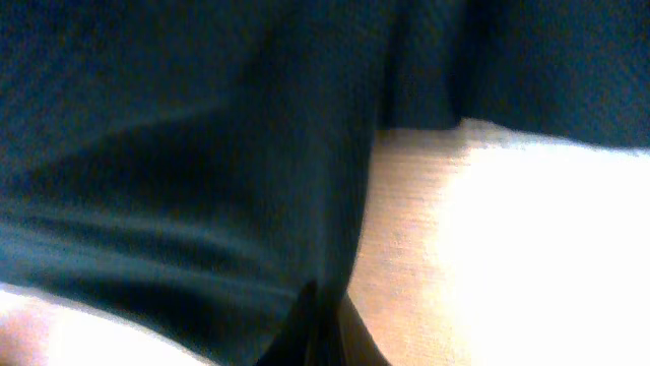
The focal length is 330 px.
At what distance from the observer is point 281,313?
0.14 metres

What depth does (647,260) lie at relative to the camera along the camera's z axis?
0.253 ft
